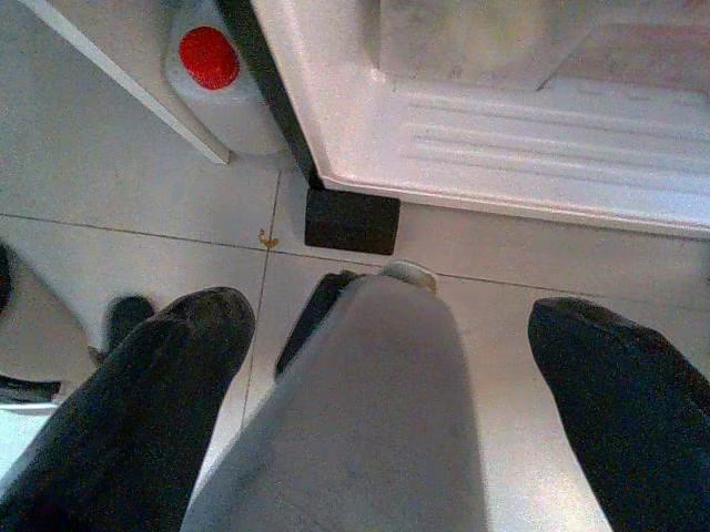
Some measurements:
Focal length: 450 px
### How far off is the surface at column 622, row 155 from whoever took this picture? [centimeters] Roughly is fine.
~43 cm

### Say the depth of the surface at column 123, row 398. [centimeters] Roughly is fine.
~6 cm

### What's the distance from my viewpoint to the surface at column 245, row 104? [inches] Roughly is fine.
~15 in

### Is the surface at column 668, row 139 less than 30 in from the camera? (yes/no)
Yes

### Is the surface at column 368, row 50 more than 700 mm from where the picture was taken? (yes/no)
No

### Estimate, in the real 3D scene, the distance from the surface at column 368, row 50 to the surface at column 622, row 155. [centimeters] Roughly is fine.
~26 cm

